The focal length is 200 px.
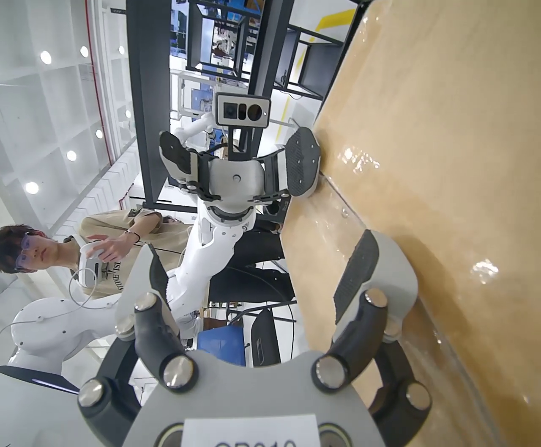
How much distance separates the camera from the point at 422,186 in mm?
97

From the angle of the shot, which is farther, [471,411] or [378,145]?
[378,145]

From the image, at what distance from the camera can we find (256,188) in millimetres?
226

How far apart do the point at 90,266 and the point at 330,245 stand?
88.4 cm

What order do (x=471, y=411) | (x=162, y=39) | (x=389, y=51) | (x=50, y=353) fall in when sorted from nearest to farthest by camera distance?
(x=471, y=411), (x=389, y=51), (x=50, y=353), (x=162, y=39)

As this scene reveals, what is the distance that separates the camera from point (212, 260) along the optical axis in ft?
1.343

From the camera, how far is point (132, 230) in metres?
0.772

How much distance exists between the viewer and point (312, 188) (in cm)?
17.8

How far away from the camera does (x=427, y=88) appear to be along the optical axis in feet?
0.312

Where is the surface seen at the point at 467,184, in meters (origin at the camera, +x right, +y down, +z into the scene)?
(0.082, -0.016, 0.078)

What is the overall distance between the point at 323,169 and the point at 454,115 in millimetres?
107

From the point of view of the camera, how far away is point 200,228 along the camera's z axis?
1.205 feet

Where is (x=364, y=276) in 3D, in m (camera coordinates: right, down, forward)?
(0.039, 0.022, 0.081)

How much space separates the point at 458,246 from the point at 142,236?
927mm

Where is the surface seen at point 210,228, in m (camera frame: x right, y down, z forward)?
(-0.099, 0.012, 0.359)

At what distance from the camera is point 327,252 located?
175 millimetres

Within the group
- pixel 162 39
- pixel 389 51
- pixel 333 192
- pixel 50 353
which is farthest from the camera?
pixel 162 39

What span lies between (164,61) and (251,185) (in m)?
0.679

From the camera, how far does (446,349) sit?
0.268 feet

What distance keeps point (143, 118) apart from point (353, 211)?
1.989 ft

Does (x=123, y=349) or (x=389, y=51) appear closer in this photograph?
(x=123, y=349)

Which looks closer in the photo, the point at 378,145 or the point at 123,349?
the point at 123,349

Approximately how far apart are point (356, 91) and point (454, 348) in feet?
0.537
